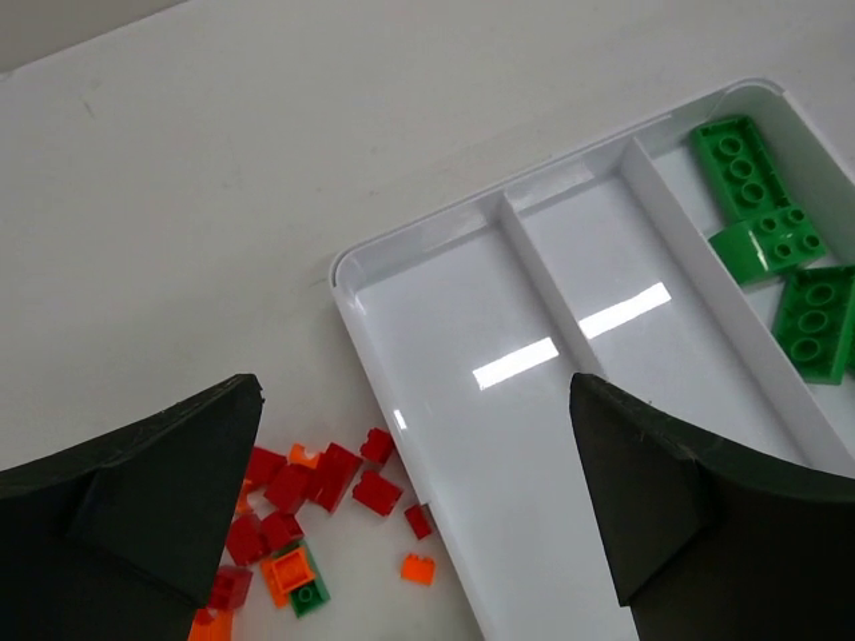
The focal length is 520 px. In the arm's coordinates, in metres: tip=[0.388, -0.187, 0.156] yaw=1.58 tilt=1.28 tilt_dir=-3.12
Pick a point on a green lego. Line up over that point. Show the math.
Green lego: pixel (815, 323)
Going straight down, the gripper lands at: (439, 455)
Error right in the image ≈ 0.196 m
Error up in the image ≈ 0.058 m
Image right, in the arm's axes = (cos(yaw), sin(yaw)) = (cos(1.58), sin(1.58)) = (-0.009, 1.000)
Image up, in the arm's axes = (-sin(yaw), cos(yaw)) = (-1.000, -0.009)
Move = error right * image right + error up * image up = 0.196 * (-0.009, 1.000) + 0.058 * (-1.000, -0.009) = (-0.060, 0.195) m
New position = tip + move = (0.388, -0.187) + (-0.060, 0.195) = (0.328, 0.008) m
Distance to move = sqrt((-0.060)^2 + 0.195^2) = 0.204 m
Already lined up (within 0.02 m)? 0.204 >= 0.02, so no
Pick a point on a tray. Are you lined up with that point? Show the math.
Tray: pixel (580, 266)
Going straight down, the gripper lands at: (439, 455)
Error right in the image ≈ 0.084 m
Error up in the image ≈ 0.104 m
Image right, in the arm's axes = (cos(yaw), sin(yaw)) = (cos(1.58), sin(1.58)) = (-0.009, 1.000)
Image up, in the arm's axes = (-sin(yaw), cos(yaw)) = (-1.000, -0.009)
Move = error right * image right + error up * image up = 0.084 * (-0.009, 1.000) + 0.104 * (-1.000, -0.009) = (-0.105, 0.083) m
New position = tip + move = (0.388, -0.187) + (-0.105, 0.083) = (0.283, -0.104) m
Distance to move = sqrt((-0.105)^2 + 0.083^2) = 0.134 m
Lined up (within 0.02 m)? 0.134 >= 0.02, so no
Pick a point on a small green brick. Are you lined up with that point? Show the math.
Small green brick: pixel (735, 159)
Going straight down, the gripper lands at: (439, 455)
Error right in the image ≈ 0.175 m
Error up in the image ≈ 0.159 m
Image right, in the arm's axes = (cos(yaw), sin(yaw)) = (cos(1.58), sin(1.58)) = (-0.009, 1.000)
Image up, in the arm's axes = (-sin(yaw), cos(yaw)) = (-1.000, -0.009)
Move = error right * image right + error up * image up = 0.175 * (-0.009, 1.000) + 0.159 * (-1.000, -0.009) = (-0.161, 0.174) m
New position = tip + move = (0.388, -0.187) + (-0.161, 0.174) = (0.227, -0.013) m
Distance to move = sqrt((-0.161)^2 + 0.174^2) = 0.237 m
Lined up (within 0.02 m)? 0.237 >= 0.02, so no
